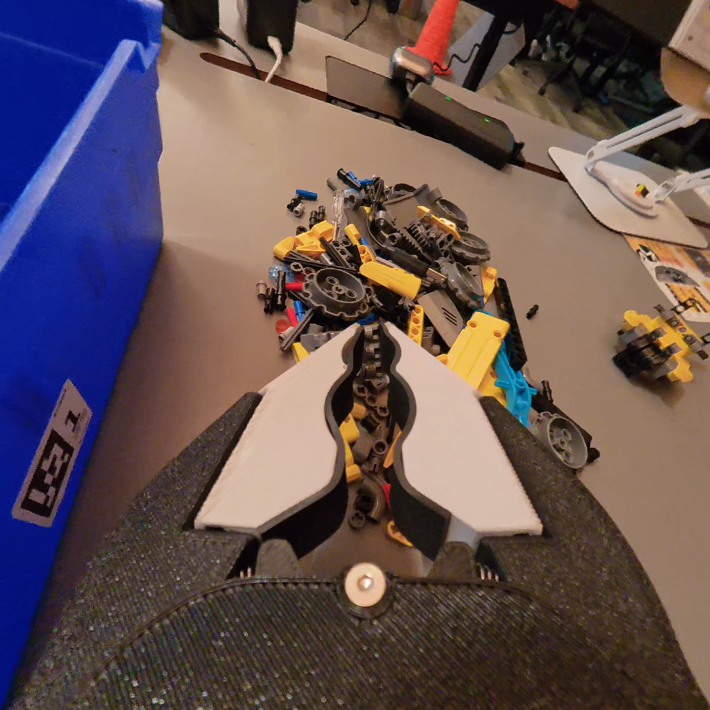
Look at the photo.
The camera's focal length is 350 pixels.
Prompt: What's the range from the camera to the spot at (352, 464)?
Response: 16.4 cm

Prompt: How far off is the spot at (131, 544) from the spot at (352, 464)?
Response: 11.0 cm

Prompt: i need the depth for the spot at (486, 540)
Response: 6.0 cm

Prompt: Can you measure the spot at (436, 537) to the spot at (486, 540)?
Response: 1.1 cm

